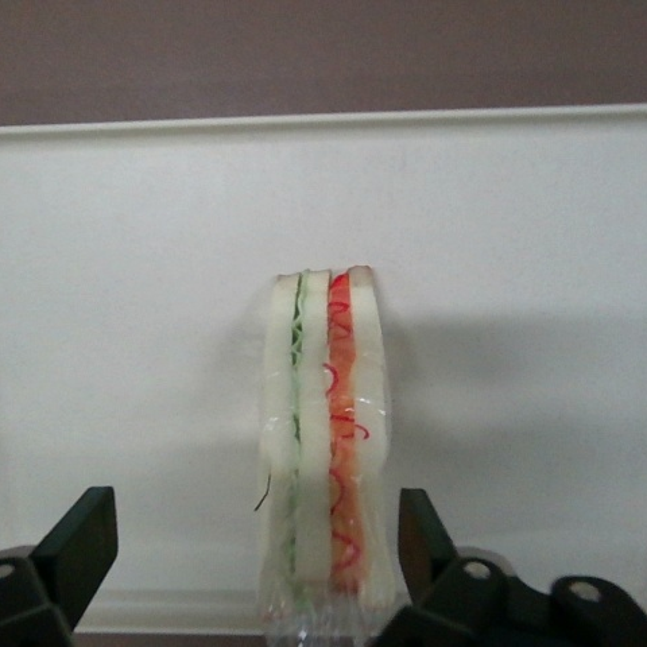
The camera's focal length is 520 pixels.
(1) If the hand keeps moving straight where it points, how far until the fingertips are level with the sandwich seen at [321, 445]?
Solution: Approx. 3.7 cm
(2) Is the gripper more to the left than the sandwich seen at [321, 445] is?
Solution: Yep
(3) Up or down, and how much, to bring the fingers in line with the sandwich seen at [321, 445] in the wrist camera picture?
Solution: 0.2 cm up
